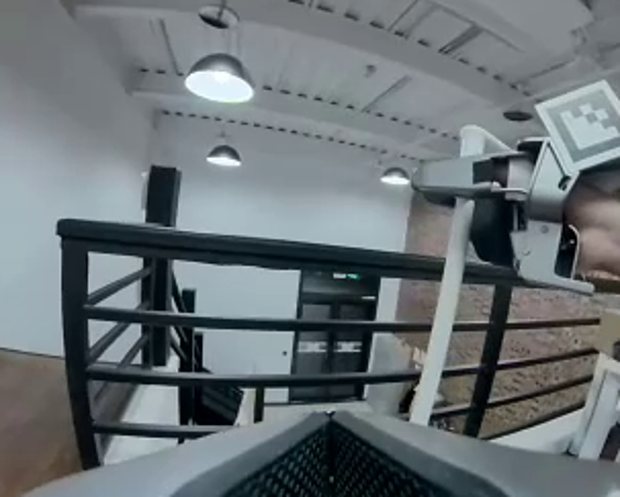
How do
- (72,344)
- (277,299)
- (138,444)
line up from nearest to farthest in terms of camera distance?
(72,344)
(138,444)
(277,299)

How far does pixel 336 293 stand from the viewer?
22.970 feet

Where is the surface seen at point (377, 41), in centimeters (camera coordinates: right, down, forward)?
(60.2, -191.5, 253.8)

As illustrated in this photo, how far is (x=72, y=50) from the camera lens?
2154 mm

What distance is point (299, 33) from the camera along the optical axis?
2.365 m

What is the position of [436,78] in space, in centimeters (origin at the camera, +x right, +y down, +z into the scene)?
(123.4, -169.9, 273.1)

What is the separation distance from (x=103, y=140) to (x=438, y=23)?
3.807m

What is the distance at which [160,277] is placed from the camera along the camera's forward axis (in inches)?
66.86

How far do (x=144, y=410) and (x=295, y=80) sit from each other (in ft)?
13.187

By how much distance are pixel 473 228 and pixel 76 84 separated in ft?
11.702

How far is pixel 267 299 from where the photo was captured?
249.56 inches

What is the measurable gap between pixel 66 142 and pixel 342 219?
5.111m

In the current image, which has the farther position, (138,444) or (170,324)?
(138,444)

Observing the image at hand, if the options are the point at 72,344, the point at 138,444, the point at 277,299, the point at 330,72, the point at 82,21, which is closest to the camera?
the point at 72,344

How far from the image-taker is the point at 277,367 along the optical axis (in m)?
6.545

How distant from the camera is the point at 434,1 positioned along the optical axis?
1.691 metres

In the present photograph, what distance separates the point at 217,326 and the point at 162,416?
1.019 metres

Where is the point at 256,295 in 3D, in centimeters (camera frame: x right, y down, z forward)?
(-109.8, 96.2, 626.1)

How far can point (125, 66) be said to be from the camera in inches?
131.73

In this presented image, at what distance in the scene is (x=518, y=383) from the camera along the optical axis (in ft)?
12.152

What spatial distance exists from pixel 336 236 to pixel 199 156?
3208 millimetres

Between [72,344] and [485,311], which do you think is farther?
[485,311]

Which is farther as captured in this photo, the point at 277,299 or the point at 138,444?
the point at 277,299
